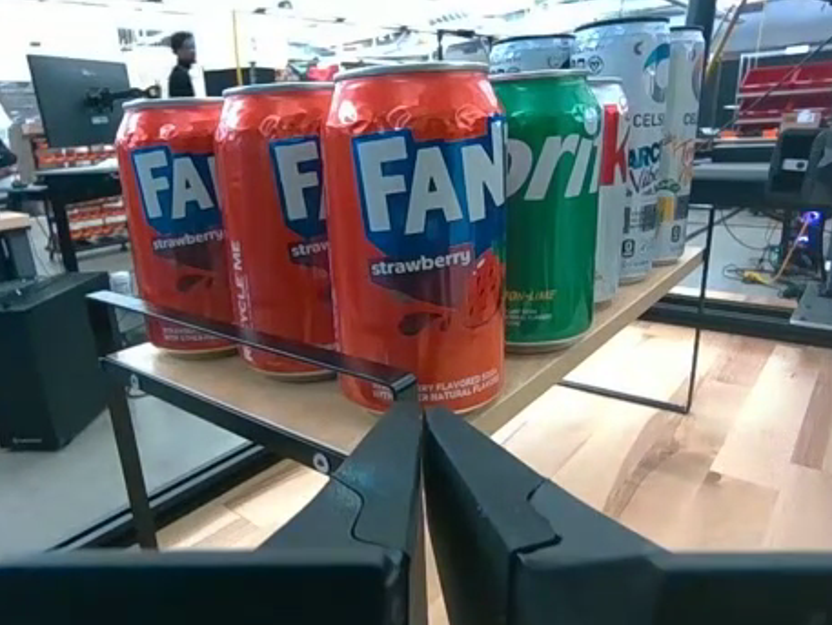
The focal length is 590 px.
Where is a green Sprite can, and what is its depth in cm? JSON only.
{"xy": [545, 95], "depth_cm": 23.8}
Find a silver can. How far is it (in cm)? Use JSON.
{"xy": [621, 46], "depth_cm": 33.3}
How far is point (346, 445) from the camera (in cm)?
19.9
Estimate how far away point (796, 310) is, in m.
0.674
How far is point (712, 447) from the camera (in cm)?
45.6
